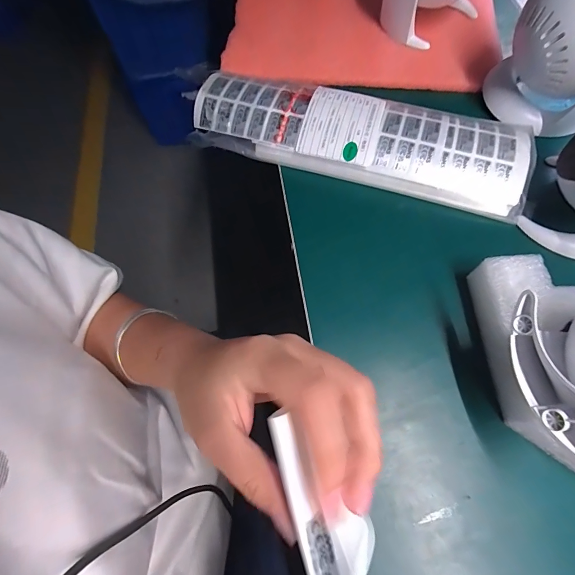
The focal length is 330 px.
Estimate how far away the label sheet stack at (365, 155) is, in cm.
34.2
